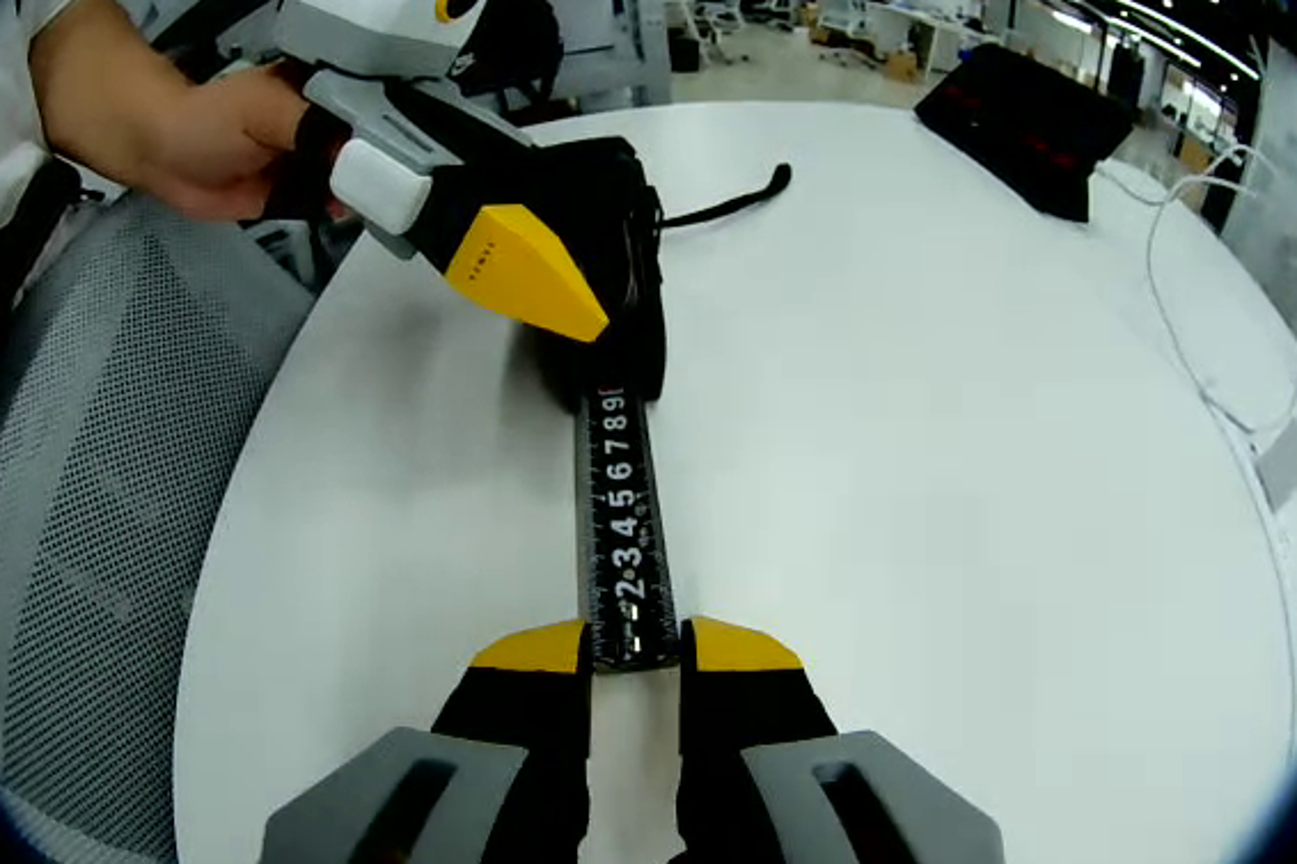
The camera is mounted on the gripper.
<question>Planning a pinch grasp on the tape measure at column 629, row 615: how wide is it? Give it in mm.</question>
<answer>22 mm</answer>
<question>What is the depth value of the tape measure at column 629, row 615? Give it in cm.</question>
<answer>11.1 cm</answer>
